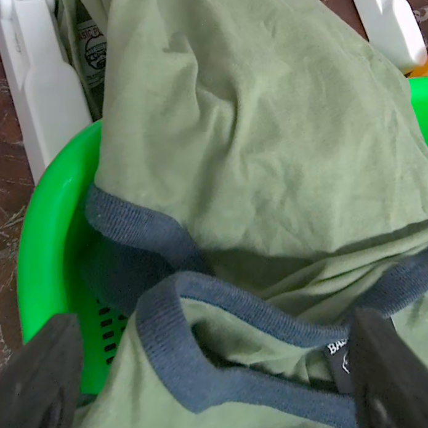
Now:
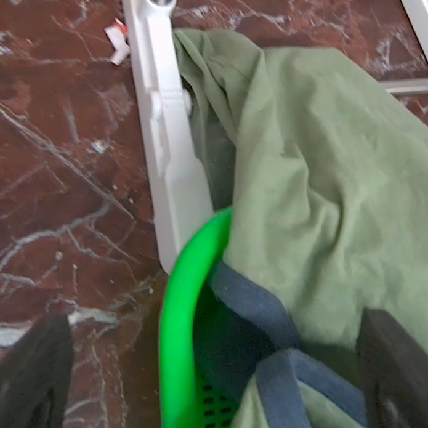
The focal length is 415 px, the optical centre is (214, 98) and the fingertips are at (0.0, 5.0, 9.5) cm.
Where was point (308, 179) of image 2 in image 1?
[197, 77]
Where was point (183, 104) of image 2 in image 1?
out of view
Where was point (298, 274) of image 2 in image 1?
[190, 184]
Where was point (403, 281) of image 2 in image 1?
[303, 176]
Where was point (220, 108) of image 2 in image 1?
out of view
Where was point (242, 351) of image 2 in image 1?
[133, 273]
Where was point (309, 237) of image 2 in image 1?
[200, 142]
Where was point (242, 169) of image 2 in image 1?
[114, 71]
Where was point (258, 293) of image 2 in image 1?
[140, 215]
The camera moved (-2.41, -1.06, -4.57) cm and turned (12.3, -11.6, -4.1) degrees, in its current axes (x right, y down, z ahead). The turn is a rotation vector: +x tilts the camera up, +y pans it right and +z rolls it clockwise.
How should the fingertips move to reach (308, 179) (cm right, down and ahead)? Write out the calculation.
In image 1: (197, 77)
Lens distortion: small
With the camera's turn undone = (197, 77) rotated by (-12.3, 11.6, 4.1) degrees = (281, 169)
Parallax in x = 281 - 308 = -27 px
Pixels from centre = 281 - 214 = 67 px
Depth = (focal length * move right - pixels from centre * move ahead) / parallax = (415 * (-2.41) - 67 * (-4.57)) / (-27) = (-1000.15 - (-306.19)) / (-27) = -693.96 / (-27) = 25.7 cm
Right of the camera ≈ 5.9 cm
Down from the camera ≈ 4.7 cm
From the fingertips = (right, down, depth) - fingertips = (5.9, 4.7, 25.7) - (0.0, 5.0, 9.5) = (5.9, -0.3, 16.2) cm
Would the fingertips close on that exact spot? no
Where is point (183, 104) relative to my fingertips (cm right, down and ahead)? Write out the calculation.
In image 1: out of view, so can't triangulate
Depth ≈ 31.5 cm
Right of the camera = (x - centre x) * depth / focal length = (183 - 214) * 31.5 / 415 = -2.4 cm
Down from the camera = (y - centre y) * depth / focal length = (104 - 98) * 31.5 / 415 = 0.5 cm
From the fingertips = (right, down, depth) - fingertips = (-2.4, 0.5, 31.5) - (0.0, 5.0, 9.5) = (-2.4, -4.5, 22.0) cm
Would the fingertips close on that exact spot? no
